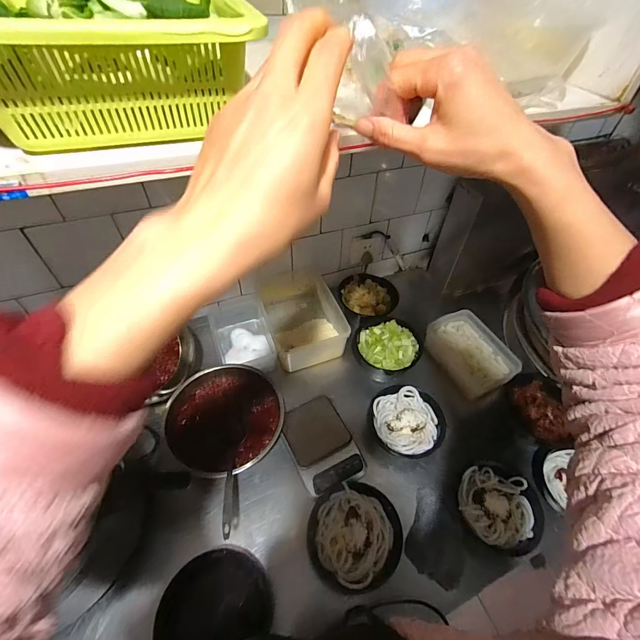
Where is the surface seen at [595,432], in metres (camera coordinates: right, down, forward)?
(0.218, 0.089, 0.261)

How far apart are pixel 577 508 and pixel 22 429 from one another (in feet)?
1.114

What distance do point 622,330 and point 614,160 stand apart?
1166mm

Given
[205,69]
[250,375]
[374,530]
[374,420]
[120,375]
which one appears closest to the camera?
[120,375]

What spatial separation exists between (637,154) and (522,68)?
1356mm

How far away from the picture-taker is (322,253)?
1.046 m

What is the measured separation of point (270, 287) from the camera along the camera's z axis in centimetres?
104.9

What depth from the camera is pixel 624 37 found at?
443 mm

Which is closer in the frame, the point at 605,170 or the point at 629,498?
the point at 629,498

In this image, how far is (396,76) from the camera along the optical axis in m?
0.247

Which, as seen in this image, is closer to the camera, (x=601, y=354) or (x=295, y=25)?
(x=295, y=25)

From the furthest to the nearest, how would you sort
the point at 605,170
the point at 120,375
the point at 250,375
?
the point at 605,170 > the point at 250,375 > the point at 120,375

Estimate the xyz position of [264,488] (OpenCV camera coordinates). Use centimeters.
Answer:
(-11.2, 35.0, 73.0)

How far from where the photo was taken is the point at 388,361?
0.848 m

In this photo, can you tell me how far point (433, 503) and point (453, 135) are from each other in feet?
2.264

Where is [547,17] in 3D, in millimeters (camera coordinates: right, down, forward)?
(366, -484, 532)

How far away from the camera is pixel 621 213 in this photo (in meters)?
1.244

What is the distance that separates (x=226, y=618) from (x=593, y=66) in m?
1.050

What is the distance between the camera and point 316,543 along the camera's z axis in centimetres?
63.0

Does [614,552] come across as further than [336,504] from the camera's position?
No

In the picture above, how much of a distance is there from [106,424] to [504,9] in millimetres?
849

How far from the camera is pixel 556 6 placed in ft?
1.692

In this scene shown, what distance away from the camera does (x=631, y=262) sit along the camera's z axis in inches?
9.30
